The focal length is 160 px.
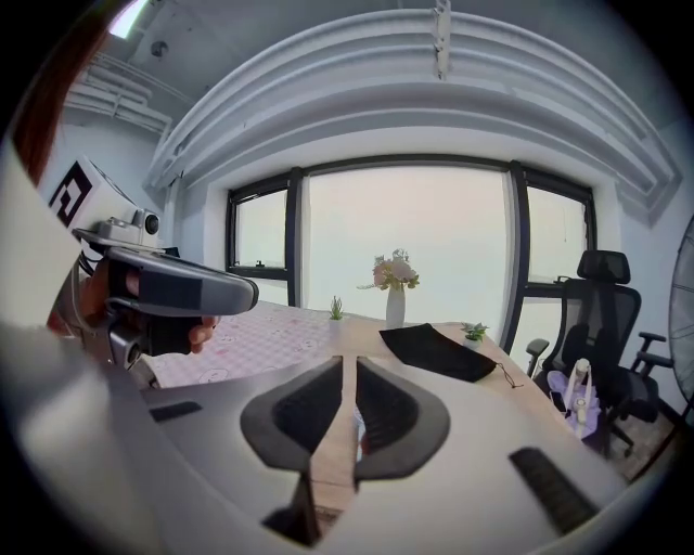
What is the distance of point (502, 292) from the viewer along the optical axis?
93.2cm

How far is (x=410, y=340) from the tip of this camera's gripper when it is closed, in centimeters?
53.6

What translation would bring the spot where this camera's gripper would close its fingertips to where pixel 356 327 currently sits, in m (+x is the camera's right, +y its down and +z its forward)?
(0.029, 0.165, 0.591)

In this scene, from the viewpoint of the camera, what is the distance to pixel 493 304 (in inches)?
37.78

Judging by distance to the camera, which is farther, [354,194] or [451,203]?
[354,194]

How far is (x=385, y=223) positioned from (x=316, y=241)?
576 mm

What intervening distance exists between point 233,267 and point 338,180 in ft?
4.592

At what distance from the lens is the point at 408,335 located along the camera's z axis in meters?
0.588

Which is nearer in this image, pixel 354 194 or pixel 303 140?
pixel 303 140

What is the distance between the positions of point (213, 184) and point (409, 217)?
6.282 ft

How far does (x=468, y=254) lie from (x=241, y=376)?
134.6cm

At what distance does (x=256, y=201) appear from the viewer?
141.9 cm

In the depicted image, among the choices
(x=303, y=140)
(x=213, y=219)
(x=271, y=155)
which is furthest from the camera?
(x=213, y=219)

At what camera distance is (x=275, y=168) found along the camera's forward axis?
3.826 feet

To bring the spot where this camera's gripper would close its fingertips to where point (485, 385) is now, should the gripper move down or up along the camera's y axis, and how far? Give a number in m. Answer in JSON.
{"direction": "down", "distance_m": 0.222}

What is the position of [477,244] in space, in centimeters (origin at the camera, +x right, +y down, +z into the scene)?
(87.9, -23.4, 96.2)

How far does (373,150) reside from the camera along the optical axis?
0.954 meters

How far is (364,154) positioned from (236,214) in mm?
1462

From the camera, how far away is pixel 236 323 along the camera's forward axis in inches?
25.40

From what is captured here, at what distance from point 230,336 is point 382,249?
3.401ft

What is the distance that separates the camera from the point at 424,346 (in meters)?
0.519

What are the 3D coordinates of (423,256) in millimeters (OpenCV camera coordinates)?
(505, -152, 1087)

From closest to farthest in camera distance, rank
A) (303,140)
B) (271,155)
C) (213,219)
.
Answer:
(303,140), (271,155), (213,219)

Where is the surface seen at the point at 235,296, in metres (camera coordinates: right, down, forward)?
(-0.077, 0.012, 0.096)

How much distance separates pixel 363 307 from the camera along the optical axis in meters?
1.259

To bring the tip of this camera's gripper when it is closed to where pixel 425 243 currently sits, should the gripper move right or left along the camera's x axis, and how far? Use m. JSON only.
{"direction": "right", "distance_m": 0.526}

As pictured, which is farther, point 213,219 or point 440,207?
point 213,219
